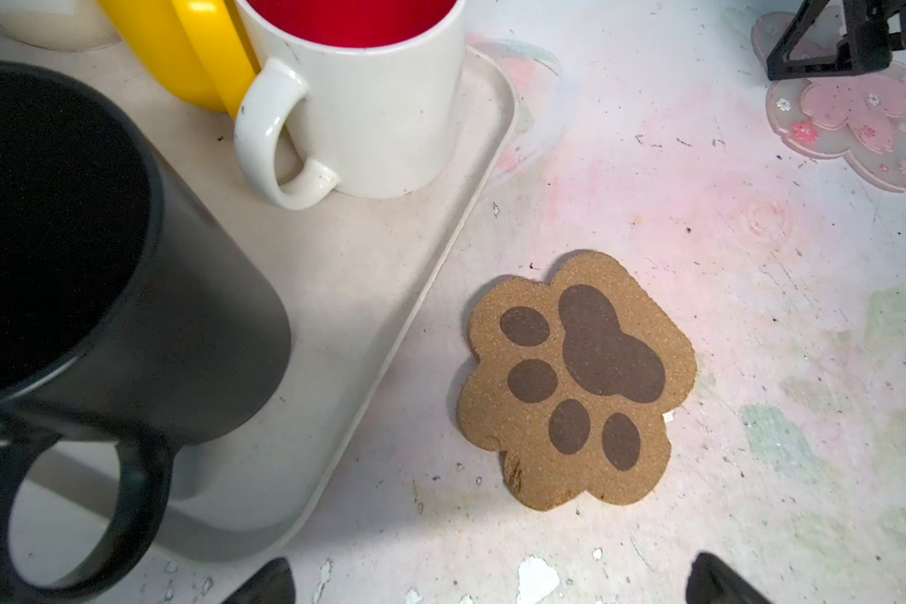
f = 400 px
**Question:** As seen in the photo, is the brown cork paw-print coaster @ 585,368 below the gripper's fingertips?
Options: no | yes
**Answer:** no

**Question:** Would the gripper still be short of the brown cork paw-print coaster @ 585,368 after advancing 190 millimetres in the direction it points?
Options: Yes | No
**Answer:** No

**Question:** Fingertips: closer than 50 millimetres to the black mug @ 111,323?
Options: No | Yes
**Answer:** No

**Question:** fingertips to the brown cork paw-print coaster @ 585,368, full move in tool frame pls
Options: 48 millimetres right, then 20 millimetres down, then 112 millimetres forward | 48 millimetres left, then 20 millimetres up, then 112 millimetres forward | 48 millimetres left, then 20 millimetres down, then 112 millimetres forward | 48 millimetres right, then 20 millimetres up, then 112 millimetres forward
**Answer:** 48 millimetres right, then 20 millimetres down, then 112 millimetres forward

